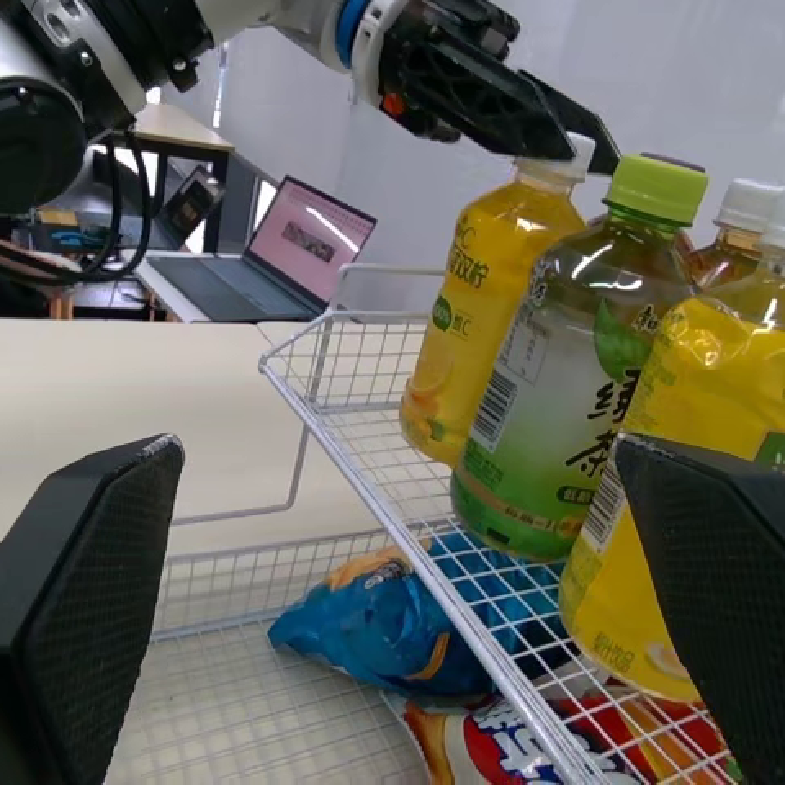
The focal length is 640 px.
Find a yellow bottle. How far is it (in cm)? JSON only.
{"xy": [504, 229], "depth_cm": 26.5}
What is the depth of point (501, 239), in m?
0.27
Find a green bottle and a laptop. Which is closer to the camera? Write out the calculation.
Green bottle: at (576, 344), depth ≈ 21.8 cm
Laptop: at (308, 236), depth ≈ 128.9 cm
Depths: 21.8 < 128.9
Answer: green bottle
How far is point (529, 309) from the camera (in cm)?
23.1
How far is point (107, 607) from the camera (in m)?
0.07
